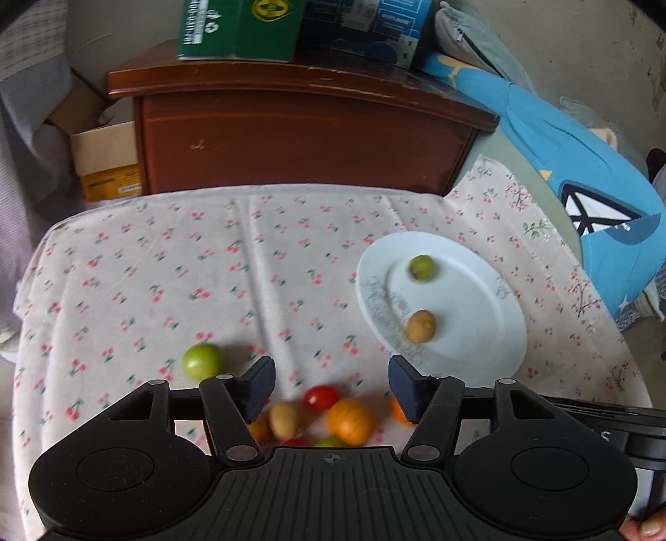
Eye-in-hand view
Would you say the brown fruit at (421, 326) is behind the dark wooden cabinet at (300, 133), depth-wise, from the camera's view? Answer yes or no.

No.

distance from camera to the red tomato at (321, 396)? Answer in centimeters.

The depth is 21.0 centimeters.

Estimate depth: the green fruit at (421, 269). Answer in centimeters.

About 32.4 centimeters from the camera.

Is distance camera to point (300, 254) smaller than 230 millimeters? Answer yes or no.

No.

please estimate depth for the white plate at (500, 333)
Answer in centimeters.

Around 30.2 centimeters.

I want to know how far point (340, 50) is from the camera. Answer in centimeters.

Roughly 43.8 centimeters from the viewpoint.

